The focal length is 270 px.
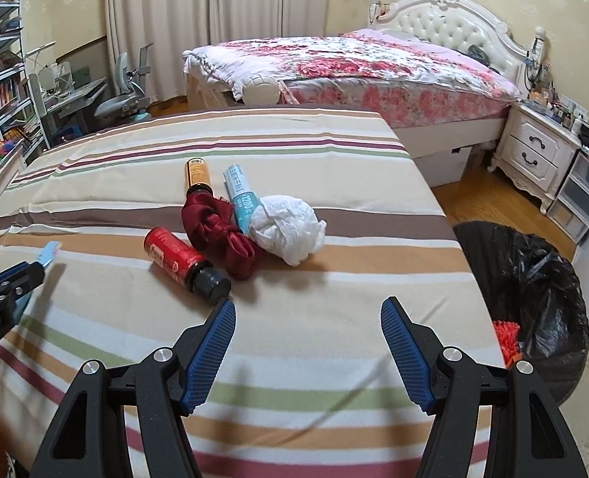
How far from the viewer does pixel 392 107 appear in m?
0.80

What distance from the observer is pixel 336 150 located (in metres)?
0.28

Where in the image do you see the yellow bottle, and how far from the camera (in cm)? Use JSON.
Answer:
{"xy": [197, 175], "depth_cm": 21.6}

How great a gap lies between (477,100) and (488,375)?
1.41 metres

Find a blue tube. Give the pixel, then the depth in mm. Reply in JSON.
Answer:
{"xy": [241, 194], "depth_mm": 211}

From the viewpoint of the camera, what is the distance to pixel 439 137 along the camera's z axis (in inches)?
40.10

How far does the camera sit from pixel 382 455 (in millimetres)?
90

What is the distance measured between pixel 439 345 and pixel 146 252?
0.594 ft

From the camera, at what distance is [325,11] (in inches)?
90.97

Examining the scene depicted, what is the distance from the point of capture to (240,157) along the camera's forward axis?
10.82 inches

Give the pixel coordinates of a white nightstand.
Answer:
[537, 151]

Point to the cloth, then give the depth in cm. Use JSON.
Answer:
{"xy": [218, 229], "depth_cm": 16.4}

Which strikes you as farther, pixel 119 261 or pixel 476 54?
pixel 476 54

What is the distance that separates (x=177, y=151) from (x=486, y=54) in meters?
2.27

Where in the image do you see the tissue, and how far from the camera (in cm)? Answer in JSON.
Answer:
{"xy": [291, 226], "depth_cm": 15.5}

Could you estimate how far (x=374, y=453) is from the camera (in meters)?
0.09

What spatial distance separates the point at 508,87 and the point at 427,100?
32.77 inches

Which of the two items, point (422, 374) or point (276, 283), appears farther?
point (276, 283)

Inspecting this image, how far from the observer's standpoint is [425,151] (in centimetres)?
104.3

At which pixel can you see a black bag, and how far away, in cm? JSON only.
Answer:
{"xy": [533, 293], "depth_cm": 25.6}

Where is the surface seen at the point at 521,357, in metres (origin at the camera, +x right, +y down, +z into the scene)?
(0.294, 0.159, 0.226)

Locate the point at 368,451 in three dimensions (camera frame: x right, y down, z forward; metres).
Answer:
(0.033, 0.101, 0.093)

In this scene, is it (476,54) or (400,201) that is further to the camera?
(476,54)
